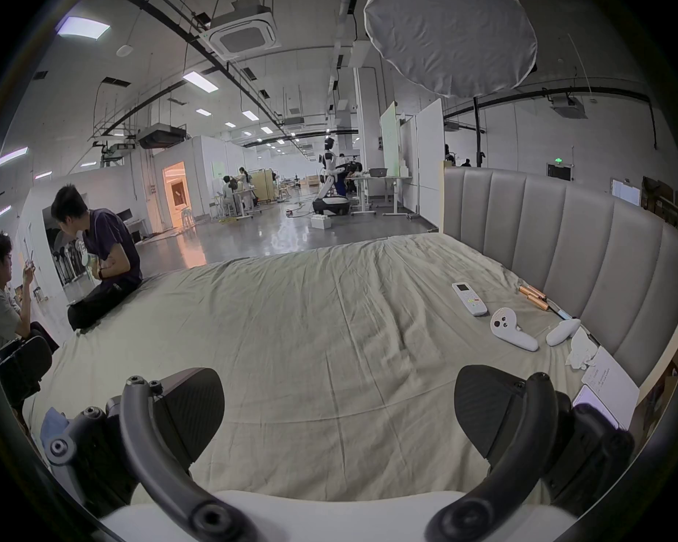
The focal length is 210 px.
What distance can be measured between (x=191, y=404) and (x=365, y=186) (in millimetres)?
4704

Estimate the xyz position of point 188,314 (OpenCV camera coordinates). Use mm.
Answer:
(-477, 138, 541)

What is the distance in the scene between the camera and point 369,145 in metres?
4.951

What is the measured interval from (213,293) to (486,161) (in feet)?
30.958

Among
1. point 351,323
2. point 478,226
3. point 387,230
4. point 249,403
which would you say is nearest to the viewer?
point 249,403

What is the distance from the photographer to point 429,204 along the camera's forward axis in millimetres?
2793

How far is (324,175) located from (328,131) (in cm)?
375.0

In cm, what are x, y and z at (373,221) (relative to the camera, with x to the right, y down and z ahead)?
(57.6, -83.8, 340.5)

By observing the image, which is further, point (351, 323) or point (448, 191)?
point (448, 191)

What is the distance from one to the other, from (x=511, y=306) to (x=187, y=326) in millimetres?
906

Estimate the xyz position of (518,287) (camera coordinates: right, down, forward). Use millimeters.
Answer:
(563, 54, 492)

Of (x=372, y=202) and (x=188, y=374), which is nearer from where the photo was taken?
(x=188, y=374)

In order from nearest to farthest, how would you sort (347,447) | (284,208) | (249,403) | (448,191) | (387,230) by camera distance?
(347,447) → (249,403) → (448,191) → (387,230) → (284,208)

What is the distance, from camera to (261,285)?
0.681m

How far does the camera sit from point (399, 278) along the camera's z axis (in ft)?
2.103

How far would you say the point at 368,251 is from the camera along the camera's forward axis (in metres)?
0.864

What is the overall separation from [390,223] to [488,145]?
701.4 cm

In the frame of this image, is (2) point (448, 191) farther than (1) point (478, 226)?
Yes

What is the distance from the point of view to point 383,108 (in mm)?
4567

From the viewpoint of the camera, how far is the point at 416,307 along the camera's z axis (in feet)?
1.643

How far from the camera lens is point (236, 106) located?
4.999m

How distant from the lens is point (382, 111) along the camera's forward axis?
15.089 feet

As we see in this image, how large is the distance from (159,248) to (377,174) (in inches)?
207.21
